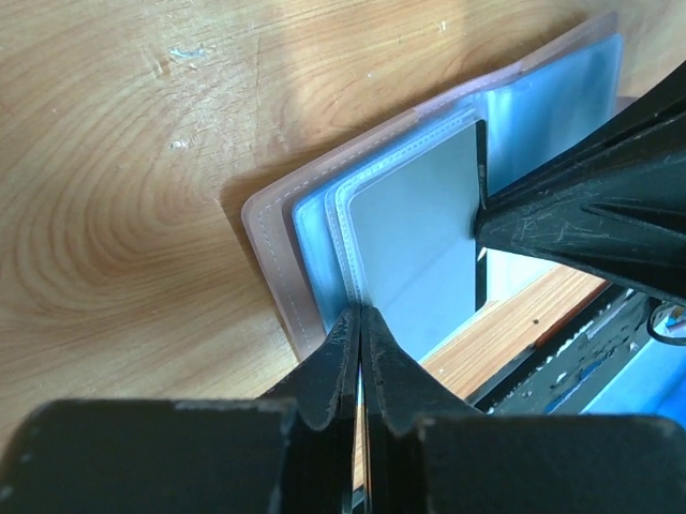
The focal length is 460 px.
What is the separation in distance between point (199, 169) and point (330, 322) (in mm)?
59

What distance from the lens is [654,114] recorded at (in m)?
0.130

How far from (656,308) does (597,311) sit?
11.0 centimetres

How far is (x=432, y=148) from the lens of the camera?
0.136 m

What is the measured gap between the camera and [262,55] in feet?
0.347

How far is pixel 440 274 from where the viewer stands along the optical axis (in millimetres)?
164

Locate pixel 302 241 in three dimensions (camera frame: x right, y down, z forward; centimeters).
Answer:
(-1.0, -0.4, 12.3)

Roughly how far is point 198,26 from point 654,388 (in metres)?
0.663

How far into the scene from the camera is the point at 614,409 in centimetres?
47.6

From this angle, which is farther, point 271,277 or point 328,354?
point 271,277

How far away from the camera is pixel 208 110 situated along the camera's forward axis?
0.342 feet

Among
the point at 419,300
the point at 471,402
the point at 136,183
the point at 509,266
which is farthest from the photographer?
the point at 471,402

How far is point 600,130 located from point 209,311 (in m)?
0.131

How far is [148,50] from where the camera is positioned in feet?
0.304

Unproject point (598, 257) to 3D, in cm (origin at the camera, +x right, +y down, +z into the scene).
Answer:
(8.7, 0.0, 15.3)

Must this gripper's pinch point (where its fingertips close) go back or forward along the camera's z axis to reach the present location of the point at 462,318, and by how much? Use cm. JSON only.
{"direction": "forward", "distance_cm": 3.7}

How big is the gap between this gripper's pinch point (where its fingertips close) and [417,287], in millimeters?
24

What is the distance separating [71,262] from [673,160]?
14.9 cm

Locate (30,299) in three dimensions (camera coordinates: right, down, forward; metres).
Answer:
(-0.066, 0.009, 0.099)

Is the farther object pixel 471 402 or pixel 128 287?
pixel 471 402

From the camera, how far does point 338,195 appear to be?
12.2cm

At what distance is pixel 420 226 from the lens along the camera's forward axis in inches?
5.80

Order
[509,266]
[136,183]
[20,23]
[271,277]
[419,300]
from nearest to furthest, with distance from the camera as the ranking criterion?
[20,23] < [136,183] < [271,277] < [419,300] < [509,266]

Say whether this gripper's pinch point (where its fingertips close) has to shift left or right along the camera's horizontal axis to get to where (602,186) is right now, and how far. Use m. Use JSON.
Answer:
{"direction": "right", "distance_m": 0.072}

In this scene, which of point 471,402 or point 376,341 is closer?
point 376,341

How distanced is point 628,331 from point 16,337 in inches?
16.31

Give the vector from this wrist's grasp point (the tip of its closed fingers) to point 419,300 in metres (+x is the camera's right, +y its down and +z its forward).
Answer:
(0.022, -0.003, 0.015)
